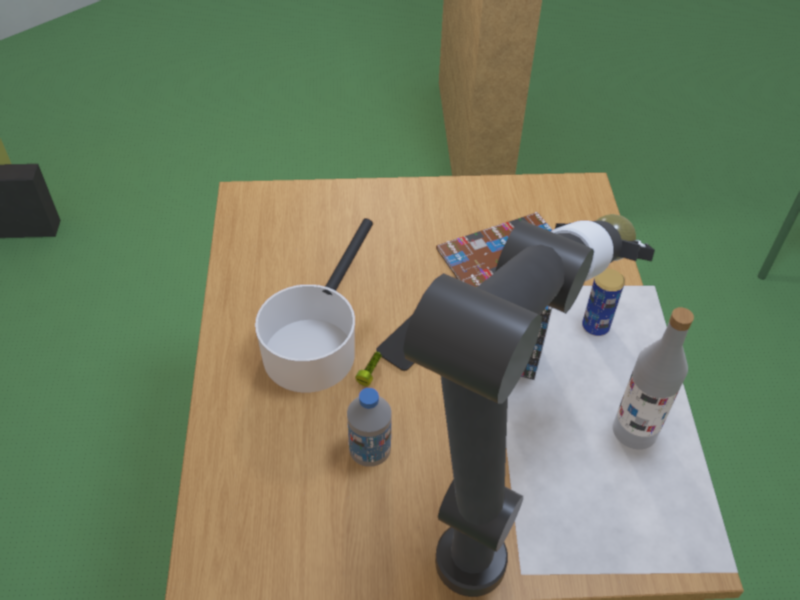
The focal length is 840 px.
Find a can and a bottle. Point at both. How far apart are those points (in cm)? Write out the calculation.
Can: pixel (603, 302), depth: about 147.9 cm
Bottle: pixel (369, 428), depth: about 128.7 cm
Gap in the image plane: about 44.9 cm
Depth gap = 147.9 - 128.7 = 19.2 cm
Total distance = sqrt(gap in the image plane^2 + depth gap^2) = sqrt(44.9^2 + 19.2^2) = 48.8 cm
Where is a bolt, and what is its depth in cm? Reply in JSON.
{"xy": [366, 373], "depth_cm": 145.4}
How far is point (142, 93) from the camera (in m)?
3.441
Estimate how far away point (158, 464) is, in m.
2.315
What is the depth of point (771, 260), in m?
2.737
